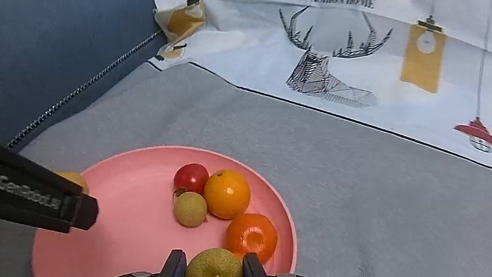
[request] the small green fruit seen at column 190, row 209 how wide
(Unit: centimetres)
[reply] Around 2.7 cm, I'd say.
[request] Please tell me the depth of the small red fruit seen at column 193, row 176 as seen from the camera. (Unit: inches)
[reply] I'd estimate 11.9 in.
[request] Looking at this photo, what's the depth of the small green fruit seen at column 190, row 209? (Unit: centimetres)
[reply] About 28.1 cm from the camera.
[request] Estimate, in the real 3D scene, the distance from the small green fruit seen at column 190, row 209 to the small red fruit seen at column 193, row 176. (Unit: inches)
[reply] Close to 1.3 in.
